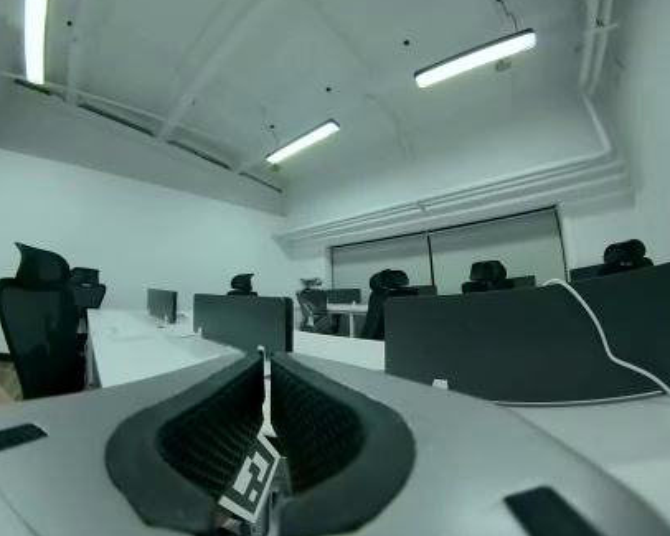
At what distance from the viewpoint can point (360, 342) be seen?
53.08 inches

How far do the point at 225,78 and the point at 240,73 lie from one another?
0.641ft

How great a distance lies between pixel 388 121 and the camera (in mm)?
3056

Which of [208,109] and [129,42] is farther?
[208,109]

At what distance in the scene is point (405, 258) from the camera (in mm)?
3928

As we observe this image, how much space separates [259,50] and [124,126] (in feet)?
6.974

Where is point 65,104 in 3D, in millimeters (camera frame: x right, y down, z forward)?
(-3181, -1928, 1444)

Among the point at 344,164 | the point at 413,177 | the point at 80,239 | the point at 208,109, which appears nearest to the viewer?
the point at 80,239

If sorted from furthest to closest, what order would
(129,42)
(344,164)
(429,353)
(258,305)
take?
(344,164)
(129,42)
(258,305)
(429,353)

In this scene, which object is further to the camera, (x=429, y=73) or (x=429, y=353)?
(x=429, y=73)

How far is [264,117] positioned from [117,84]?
202.6 cm

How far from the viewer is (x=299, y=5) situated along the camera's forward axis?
4.907ft

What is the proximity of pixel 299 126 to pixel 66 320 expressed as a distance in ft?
11.780

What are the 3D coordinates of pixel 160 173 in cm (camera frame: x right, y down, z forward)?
(-234.0, -125.6, 267.2)

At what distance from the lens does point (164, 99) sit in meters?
2.159

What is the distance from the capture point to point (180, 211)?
115.13 inches

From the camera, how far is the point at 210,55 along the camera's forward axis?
1.694m

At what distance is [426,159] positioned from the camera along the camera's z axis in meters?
3.255

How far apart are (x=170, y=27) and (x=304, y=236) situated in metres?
3.663

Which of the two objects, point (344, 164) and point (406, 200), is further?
point (344, 164)

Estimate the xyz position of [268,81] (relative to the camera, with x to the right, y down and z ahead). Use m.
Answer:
(-0.680, -2.190, 2.356)

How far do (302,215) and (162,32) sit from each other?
3.604 m

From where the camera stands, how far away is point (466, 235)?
340.0cm
